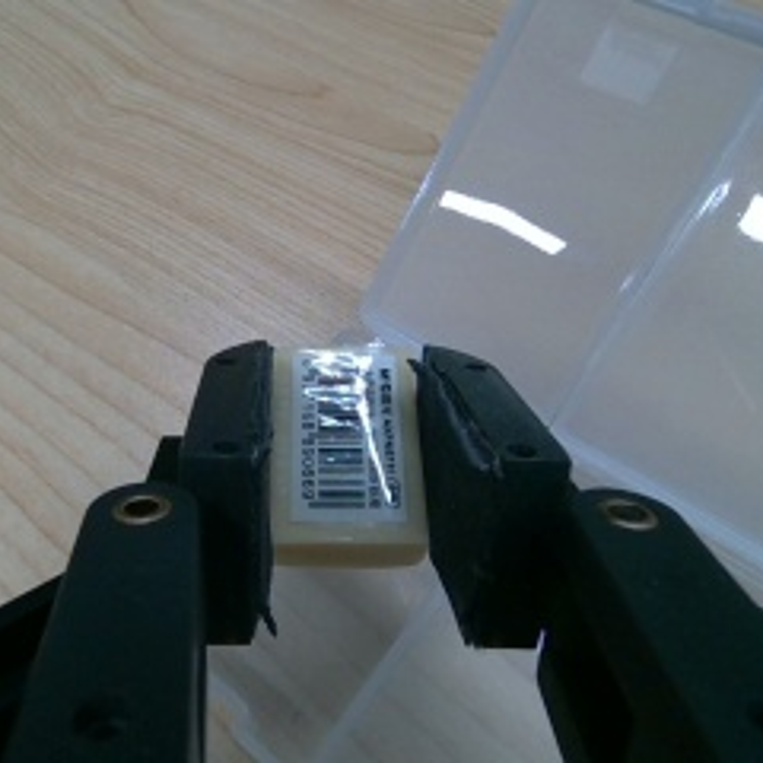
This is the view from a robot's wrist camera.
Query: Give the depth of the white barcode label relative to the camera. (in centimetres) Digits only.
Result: 9.9
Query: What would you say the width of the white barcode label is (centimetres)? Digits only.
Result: 1.5
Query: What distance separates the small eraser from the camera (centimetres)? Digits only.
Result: 9.5
